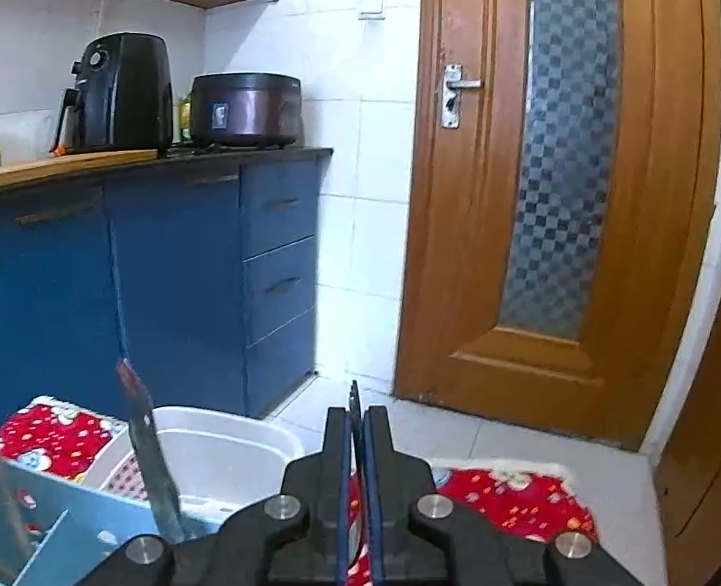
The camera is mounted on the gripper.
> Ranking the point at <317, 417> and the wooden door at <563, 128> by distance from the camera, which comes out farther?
point at <317, 417>
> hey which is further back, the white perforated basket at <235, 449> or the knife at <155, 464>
white perforated basket
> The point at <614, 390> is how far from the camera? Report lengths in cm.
116.8
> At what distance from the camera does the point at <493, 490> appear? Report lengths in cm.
33.3
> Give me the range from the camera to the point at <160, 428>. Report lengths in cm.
30.1
